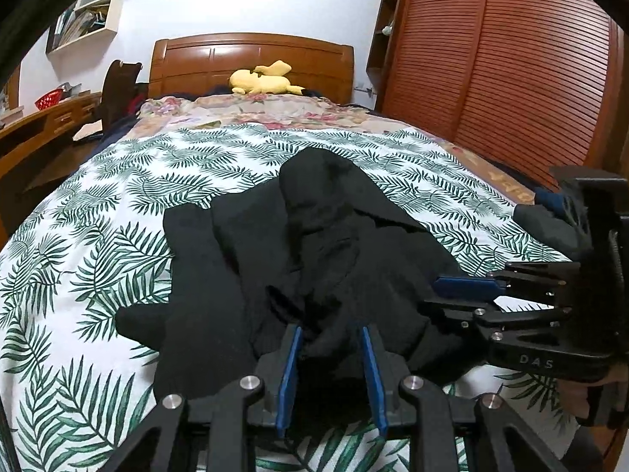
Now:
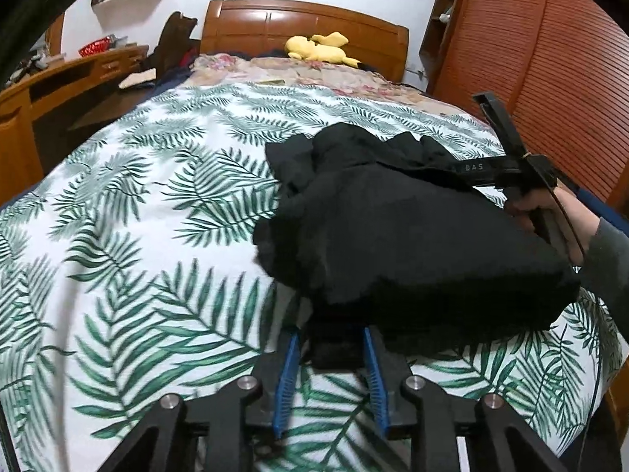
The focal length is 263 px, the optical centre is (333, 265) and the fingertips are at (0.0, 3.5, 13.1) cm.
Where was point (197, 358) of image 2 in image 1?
[78, 445]
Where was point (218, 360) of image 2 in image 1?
[89, 449]
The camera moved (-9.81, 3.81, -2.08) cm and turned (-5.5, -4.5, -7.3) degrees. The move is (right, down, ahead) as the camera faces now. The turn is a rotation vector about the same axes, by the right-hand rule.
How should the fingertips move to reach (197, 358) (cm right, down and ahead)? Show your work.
Match in image 1: (78, 445)
Lens distortion: too large to triangulate
Estimated depth: about 11.3 cm
Right of the camera: about -6.8 cm
Down from the camera: about 4.6 cm
Offset = (right, down, depth) - fingertips = (-6.8, 4.6, 11.3) - (0.0, 3.5, 13.1) = (-6.8, 1.1, -1.8) cm
Would closing now pinch that exact spot? no
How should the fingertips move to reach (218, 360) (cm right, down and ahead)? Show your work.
Match in image 1: (89, 449)
Lens distortion: too large to triangulate
Estimated depth: about 11.5 cm
Right of the camera: about -5.7 cm
Down from the camera: about 4.7 cm
Offset = (right, down, depth) - fingertips = (-5.7, 4.7, 11.5) - (0.0, 3.5, 13.1) = (-5.7, 1.2, -1.6) cm
Would closing now pinch that exact spot? no
